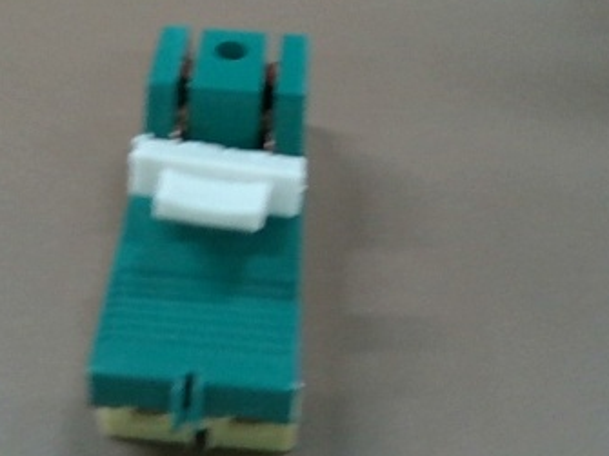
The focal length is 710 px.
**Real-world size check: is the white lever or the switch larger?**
The switch.

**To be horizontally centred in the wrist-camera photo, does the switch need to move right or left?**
Right.

